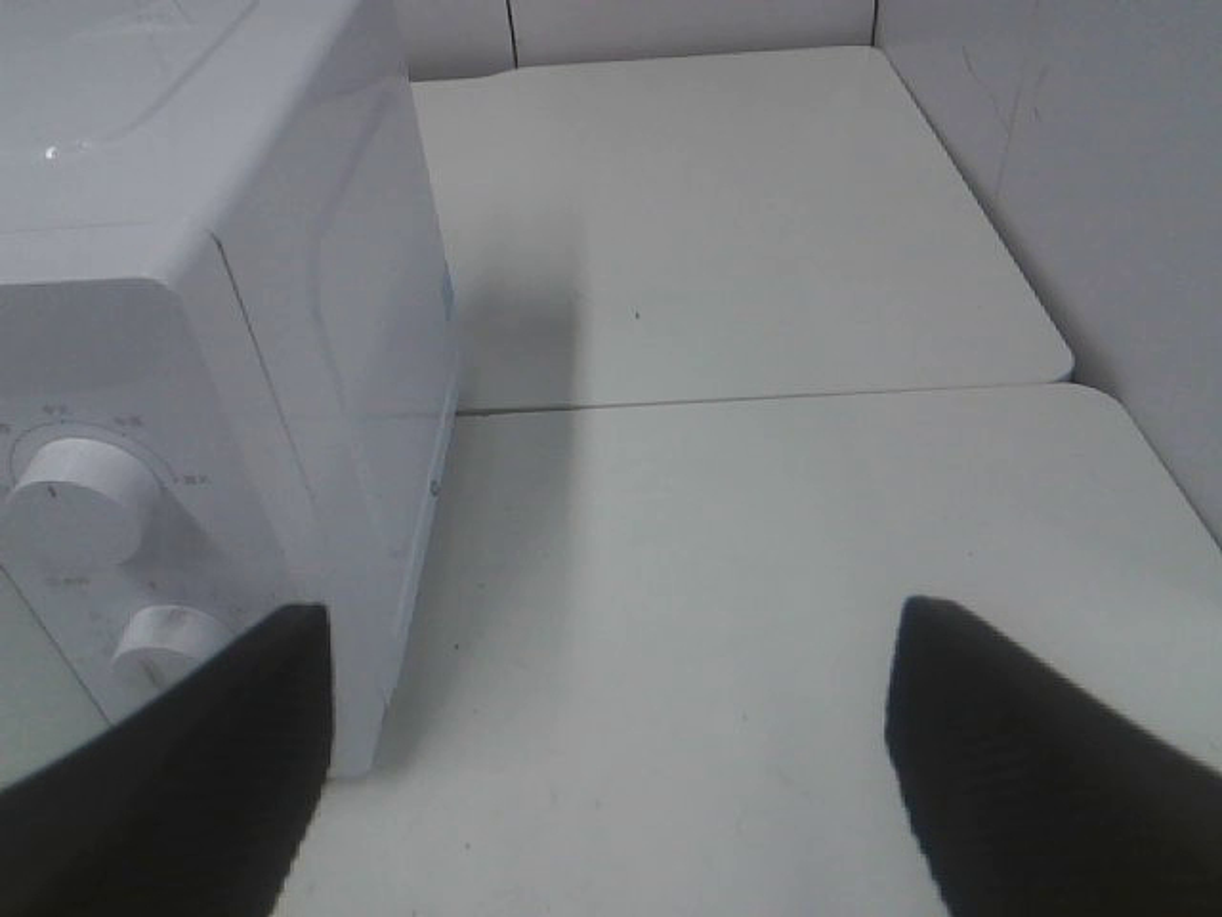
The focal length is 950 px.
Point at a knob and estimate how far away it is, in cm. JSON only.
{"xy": [83, 505], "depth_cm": 27.3}
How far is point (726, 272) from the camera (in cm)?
71.6
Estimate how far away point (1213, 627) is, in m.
0.447
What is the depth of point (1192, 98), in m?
0.479
